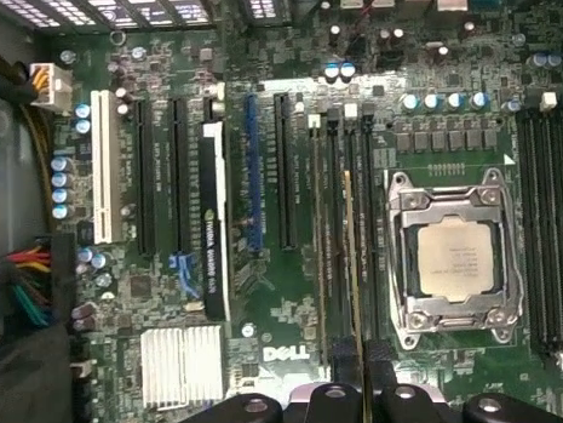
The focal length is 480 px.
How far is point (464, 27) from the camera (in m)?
0.282
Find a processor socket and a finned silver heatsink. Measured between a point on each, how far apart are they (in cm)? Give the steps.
Processor socket: at (451, 258), depth ~ 27.6 cm
Finned silver heatsink: at (183, 364), depth ~ 26.7 cm
Difference across the image ~ 16.2 cm
Depth difference = 27.6 - 26.7 = 0.9 cm
Distance = sqrt(difference across the image**2 + depth difference**2) = sqrt(16.2**2 + 0.9**2) = 16.2 cm
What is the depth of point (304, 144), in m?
0.284
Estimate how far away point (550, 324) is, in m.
0.278
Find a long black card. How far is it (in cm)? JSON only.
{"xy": [212, 229], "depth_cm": 21.1}
